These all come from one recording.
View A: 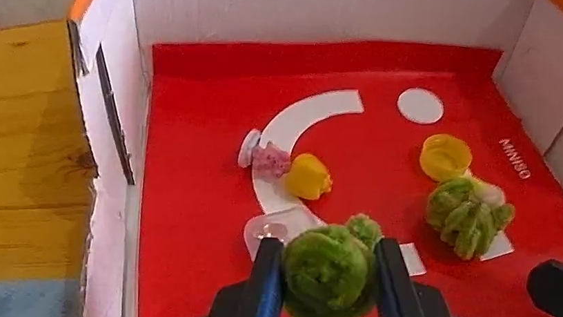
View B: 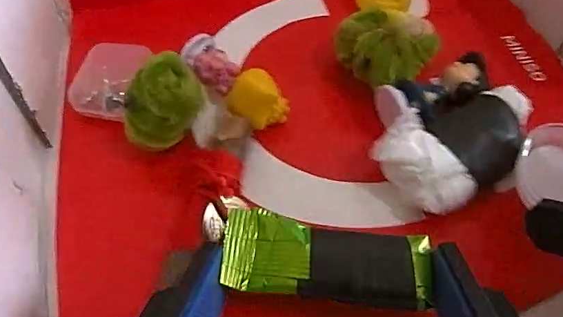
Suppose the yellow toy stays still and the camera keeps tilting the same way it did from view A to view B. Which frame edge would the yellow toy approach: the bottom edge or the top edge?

the top edge

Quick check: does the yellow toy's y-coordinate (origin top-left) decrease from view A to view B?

yes

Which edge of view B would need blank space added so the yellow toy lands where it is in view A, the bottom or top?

top

